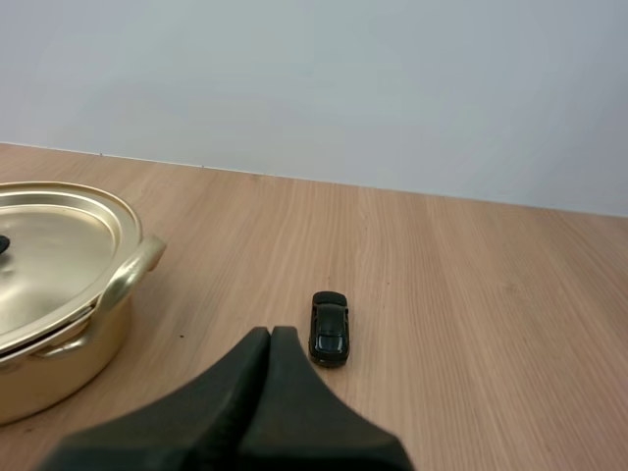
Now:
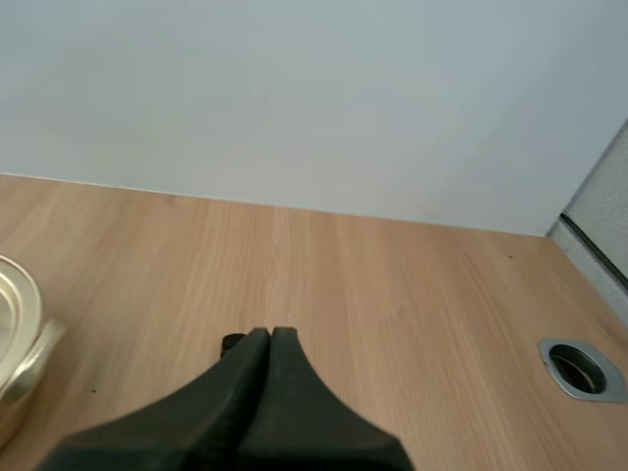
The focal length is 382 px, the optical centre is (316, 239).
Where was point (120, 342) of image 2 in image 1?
[207, 295]
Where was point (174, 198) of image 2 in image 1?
[258, 177]
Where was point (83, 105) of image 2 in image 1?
[181, 83]
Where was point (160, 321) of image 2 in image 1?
[247, 279]
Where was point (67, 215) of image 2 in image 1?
[160, 188]
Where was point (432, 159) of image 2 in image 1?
[535, 129]
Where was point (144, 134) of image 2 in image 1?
[234, 111]
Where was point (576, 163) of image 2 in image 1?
out of view
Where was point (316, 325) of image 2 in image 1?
[413, 293]
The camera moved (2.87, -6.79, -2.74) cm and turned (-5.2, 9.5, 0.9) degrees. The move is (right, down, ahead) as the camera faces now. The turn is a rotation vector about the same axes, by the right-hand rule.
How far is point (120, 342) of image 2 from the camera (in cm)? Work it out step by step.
Same point in image 1: (207, 295)
Lens distortion: small
With the camera's turn undone = (207, 295) rotated by (5.2, -9.5, -0.9) degrees = (137, 265)
Shift in y = 265 - 342 = -77 px
Pixels from centre = 265 - 239 = 26 px
Depth = (focal length * move down - pixels from centre * move ahead) / shift = (382 * (-6.79) - 26 * (-2.74)) / (-77) = (-2593.78 - (-71.24)) / (-77) = -2522.54 / (-77) = 32.8 cm
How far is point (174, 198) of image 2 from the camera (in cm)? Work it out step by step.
Same point in image 1: (258, 177)
Lens distortion: small
With the camera's turn undone = (258, 177) rotated by (5.2, -9.5, -0.9) degrees = (188, 139)
Shift in y = 139 - 198 = -59 px
Pixels from centre = 139 - 239 = -100 px
Depth = (focal length * move down - pixels from centre * move ahead) / shift = (382 * (-6.79) - (-100) * (-2.74)) / (-59) = (-2593.78 - 274) / (-59) = -2867.78 / (-59) = 48.6 cm
